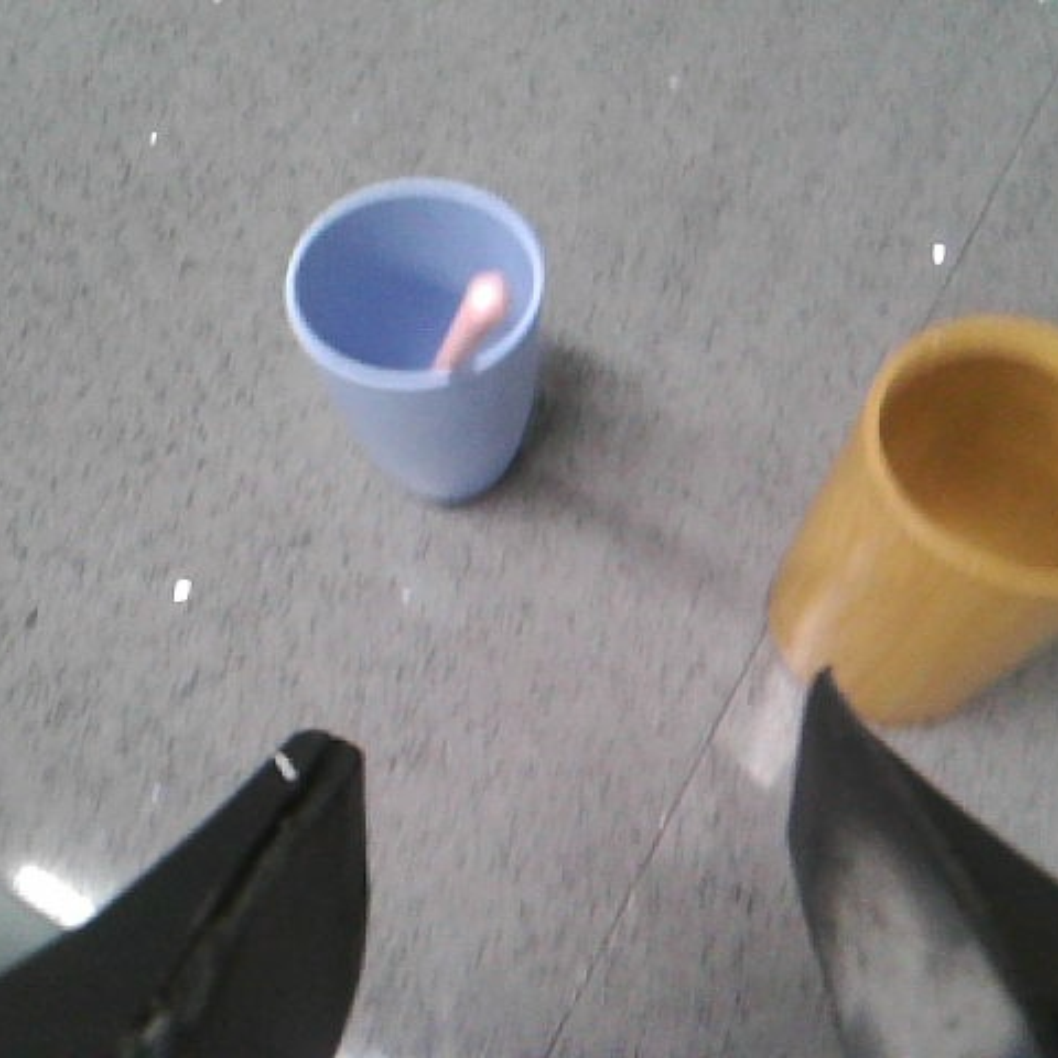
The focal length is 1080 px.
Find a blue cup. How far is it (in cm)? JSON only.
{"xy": [384, 265], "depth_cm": 36.4}
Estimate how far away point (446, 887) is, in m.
0.352
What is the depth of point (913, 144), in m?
0.501
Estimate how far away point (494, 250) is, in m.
0.353
